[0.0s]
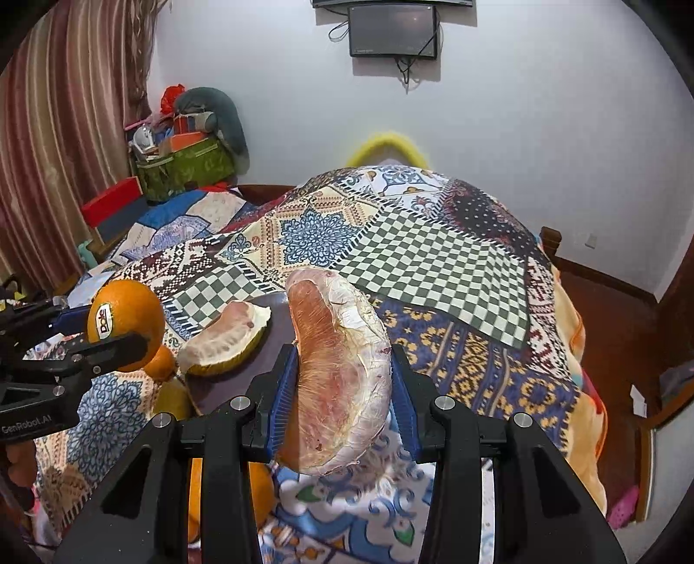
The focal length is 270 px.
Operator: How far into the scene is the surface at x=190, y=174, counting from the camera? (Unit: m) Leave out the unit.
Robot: 1.248
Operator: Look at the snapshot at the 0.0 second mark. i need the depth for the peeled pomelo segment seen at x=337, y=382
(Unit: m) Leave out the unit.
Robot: 0.099
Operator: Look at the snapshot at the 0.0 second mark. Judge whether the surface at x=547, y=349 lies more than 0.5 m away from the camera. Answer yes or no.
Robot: no
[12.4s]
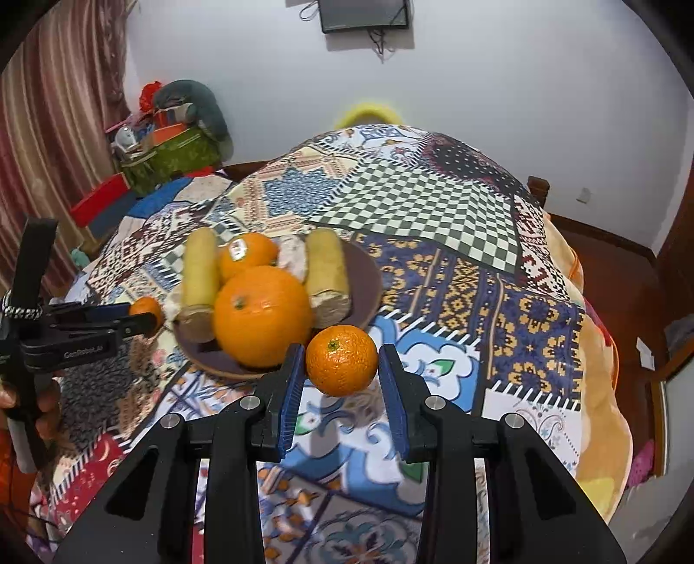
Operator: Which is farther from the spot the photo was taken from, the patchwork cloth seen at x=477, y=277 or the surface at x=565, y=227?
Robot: surface at x=565, y=227
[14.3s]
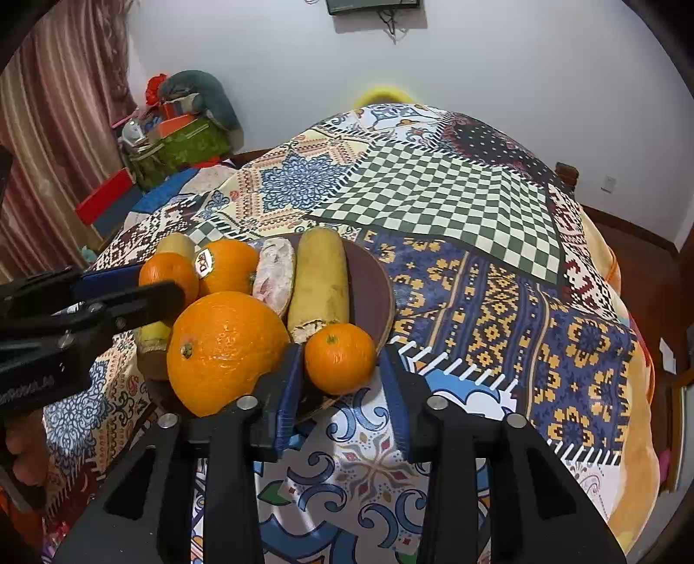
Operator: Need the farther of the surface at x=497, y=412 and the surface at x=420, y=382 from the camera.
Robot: surface at x=497, y=412
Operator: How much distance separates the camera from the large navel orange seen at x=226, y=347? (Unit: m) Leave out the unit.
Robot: 0.101
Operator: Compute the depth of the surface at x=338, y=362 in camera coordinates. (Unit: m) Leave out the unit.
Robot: 0.109
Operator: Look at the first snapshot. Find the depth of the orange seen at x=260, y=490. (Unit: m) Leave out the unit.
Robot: 0.126
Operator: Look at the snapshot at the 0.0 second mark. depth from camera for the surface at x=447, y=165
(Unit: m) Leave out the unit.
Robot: 1.152
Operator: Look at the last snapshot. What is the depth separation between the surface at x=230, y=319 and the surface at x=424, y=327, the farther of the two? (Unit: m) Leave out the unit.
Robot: 0.051
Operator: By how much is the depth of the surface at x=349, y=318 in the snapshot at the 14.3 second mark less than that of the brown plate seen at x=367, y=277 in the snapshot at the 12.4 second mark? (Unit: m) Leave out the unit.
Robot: 0.069
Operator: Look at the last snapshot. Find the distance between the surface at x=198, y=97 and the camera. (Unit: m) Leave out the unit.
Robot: 1.077
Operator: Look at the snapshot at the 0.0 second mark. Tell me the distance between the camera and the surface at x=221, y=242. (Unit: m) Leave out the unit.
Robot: 0.385
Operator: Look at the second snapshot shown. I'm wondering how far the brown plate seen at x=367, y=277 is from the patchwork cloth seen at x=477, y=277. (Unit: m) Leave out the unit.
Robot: 0.104
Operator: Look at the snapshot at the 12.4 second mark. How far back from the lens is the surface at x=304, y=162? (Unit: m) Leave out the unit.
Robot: 0.439
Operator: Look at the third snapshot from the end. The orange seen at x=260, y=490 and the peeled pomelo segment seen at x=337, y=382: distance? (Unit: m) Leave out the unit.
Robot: 0.105
